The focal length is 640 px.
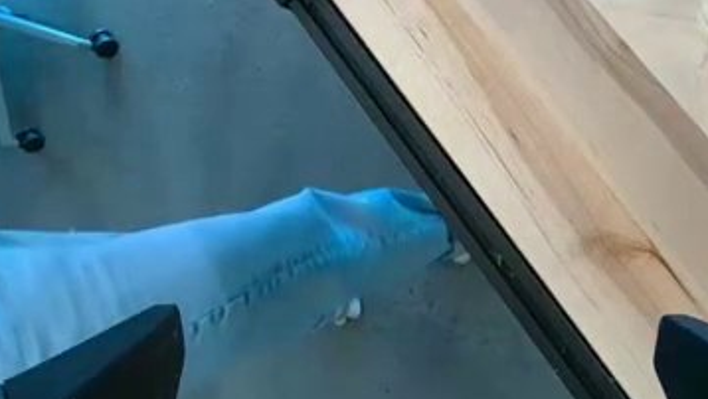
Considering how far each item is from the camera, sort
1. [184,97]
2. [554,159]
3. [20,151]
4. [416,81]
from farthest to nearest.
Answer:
1. [20,151]
2. [184,97]
3. [416,81]
4. [554,159]

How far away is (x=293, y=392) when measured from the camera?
1403 millimetres

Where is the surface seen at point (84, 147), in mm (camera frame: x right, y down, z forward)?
(-725, -139, 1758)

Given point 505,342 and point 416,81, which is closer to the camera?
point 416,81

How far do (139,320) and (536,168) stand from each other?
0.242 meters

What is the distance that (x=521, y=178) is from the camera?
1.019ft

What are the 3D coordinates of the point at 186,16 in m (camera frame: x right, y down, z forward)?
(-0.390, -0.427, 1.539)

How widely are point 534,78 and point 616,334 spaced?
126mm

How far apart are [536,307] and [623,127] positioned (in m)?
0.094

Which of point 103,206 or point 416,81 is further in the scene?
point 103,206

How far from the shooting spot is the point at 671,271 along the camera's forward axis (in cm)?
27.8

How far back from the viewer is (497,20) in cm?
31.2

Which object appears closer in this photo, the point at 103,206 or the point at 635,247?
the point at 635,247

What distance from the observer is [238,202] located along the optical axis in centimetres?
148.9

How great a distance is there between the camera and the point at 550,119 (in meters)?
0.302

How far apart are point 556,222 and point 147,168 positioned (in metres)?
1.471

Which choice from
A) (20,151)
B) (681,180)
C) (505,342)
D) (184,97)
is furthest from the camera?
(20,151)

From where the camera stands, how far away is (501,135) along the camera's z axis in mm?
315

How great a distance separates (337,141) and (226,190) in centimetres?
32.5

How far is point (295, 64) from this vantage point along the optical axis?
4.548 ft

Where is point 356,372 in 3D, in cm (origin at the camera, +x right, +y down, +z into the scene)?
(0.7, 35.9, 131.9)

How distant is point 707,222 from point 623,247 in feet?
0.118

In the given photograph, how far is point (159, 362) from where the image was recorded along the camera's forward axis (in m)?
0.096
